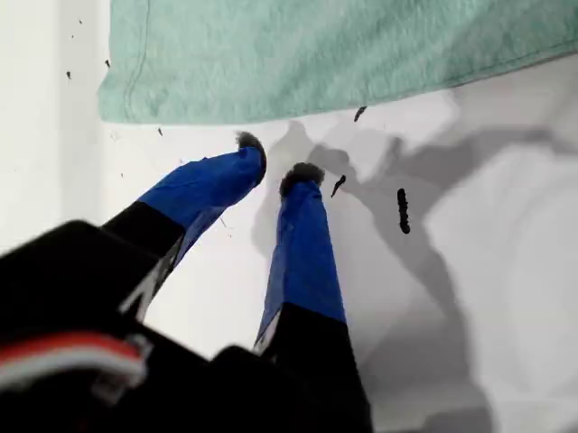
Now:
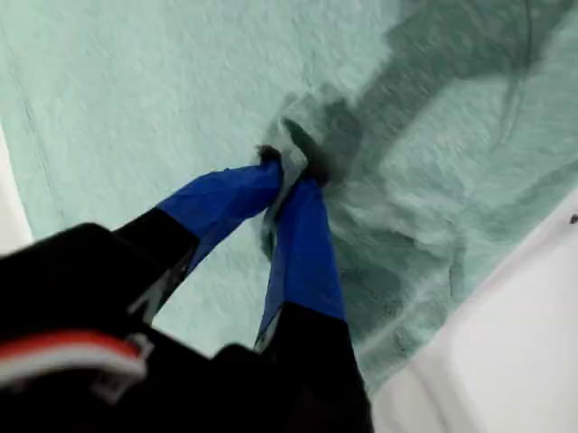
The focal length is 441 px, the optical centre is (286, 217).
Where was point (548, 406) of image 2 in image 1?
out of view
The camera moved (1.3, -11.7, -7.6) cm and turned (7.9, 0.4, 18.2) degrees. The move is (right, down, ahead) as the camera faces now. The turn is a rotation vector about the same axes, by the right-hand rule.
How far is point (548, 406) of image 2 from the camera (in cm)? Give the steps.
Match in image 1: out of view, so can't triangulate
Estimated depth ≈ 19.5 cm
